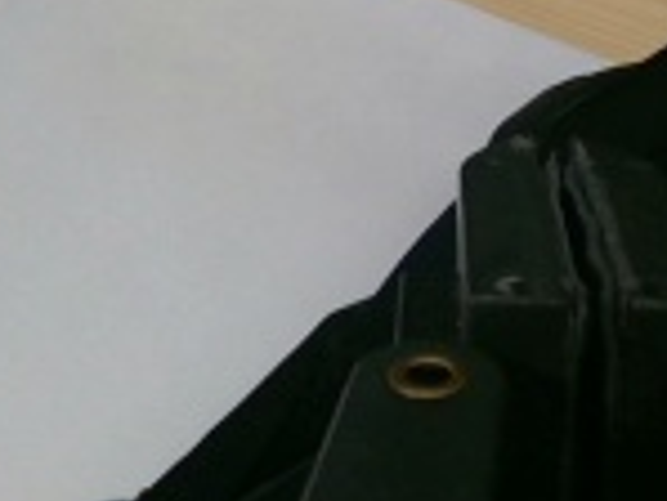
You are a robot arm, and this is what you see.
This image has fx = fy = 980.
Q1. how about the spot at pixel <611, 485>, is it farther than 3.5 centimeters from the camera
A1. yes

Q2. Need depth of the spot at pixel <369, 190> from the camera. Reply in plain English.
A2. Looks like 24.5 centimeters.

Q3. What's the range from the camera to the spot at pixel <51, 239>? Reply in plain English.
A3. Maybe 26.0 centimeters.

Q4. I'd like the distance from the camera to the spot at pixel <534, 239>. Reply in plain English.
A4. Close to 8.7 centimeters.

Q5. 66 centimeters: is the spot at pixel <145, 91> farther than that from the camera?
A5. no

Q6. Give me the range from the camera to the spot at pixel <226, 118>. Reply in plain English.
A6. I'd say 27.0 centimeters.

